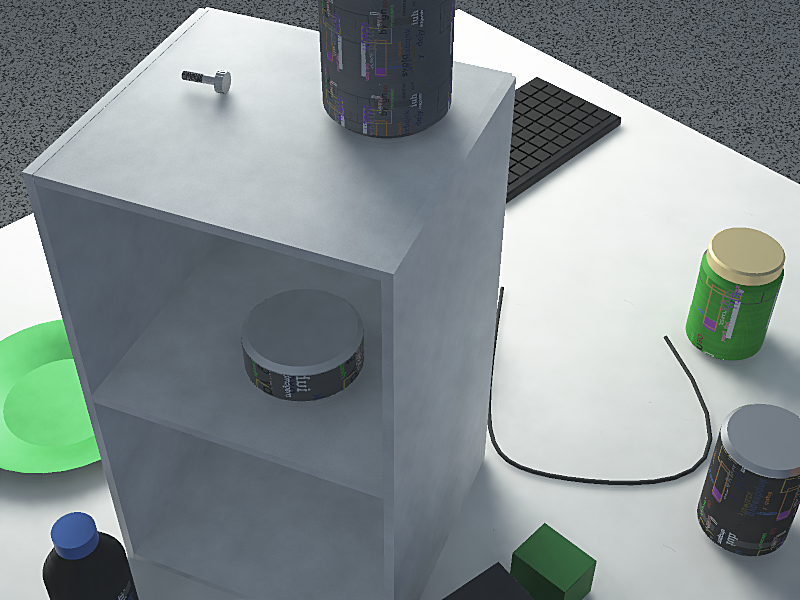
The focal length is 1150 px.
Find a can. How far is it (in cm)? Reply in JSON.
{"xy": [303, 345], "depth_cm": 77.9}
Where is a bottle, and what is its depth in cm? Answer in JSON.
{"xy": [86, 563], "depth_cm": 78.3}
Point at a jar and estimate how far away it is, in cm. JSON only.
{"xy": [735, 293], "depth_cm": 102.7}
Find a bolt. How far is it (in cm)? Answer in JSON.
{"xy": [216, 80], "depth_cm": 71.6}
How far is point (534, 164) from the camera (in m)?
1.29
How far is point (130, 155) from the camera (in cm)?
67.8
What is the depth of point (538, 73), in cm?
146.1
